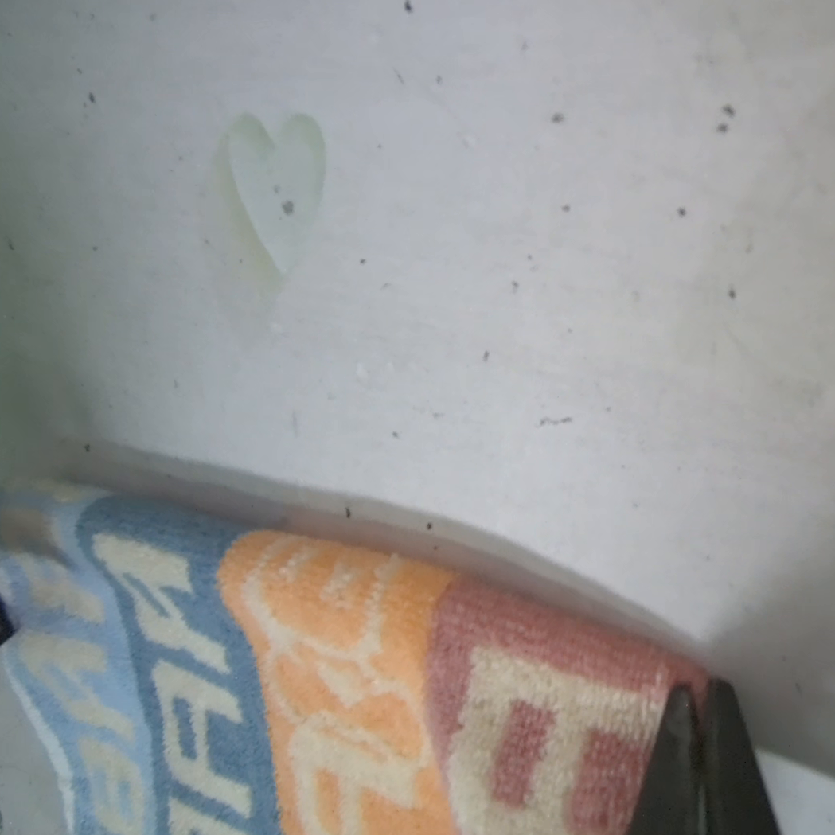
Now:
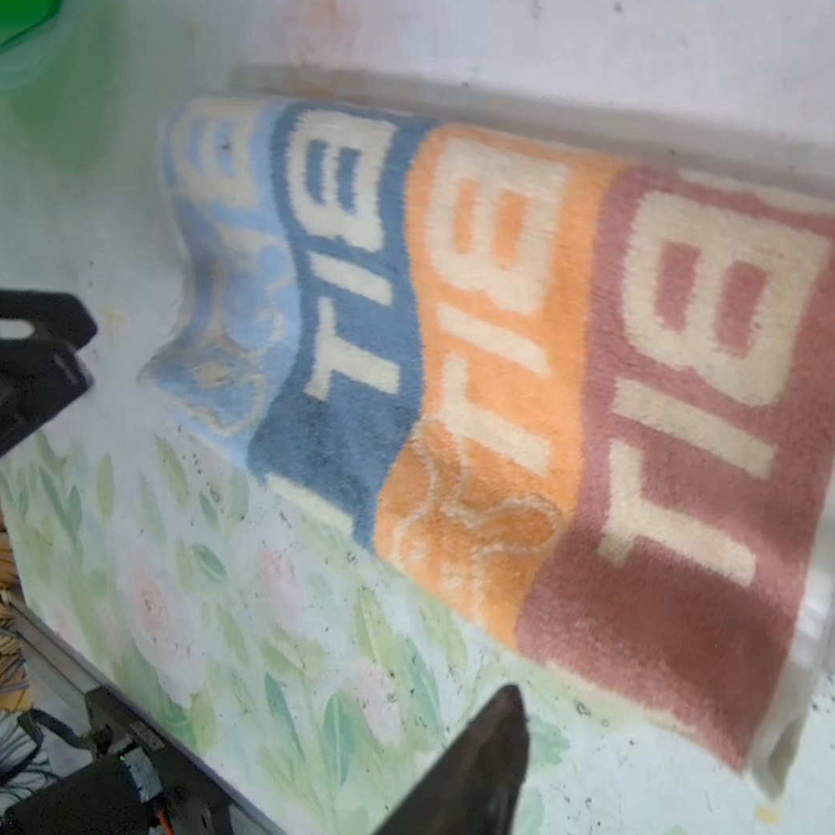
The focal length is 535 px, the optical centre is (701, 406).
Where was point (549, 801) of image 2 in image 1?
out of view
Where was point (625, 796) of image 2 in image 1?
out of view
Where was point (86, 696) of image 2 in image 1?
out of view
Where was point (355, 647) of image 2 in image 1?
out of view
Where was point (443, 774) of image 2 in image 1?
on the gripper
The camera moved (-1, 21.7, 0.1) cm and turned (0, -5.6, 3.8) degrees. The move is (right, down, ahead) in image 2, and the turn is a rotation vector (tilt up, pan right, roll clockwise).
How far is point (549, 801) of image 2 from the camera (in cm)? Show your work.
Same point in image 1: out of view, so can't triangulate
Depth by eye ≈ 19.8 cm
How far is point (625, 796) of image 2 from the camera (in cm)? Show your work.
Same point in image 1: out of view, so can't triangulate
Depth by eye ≈ 18.0 cm
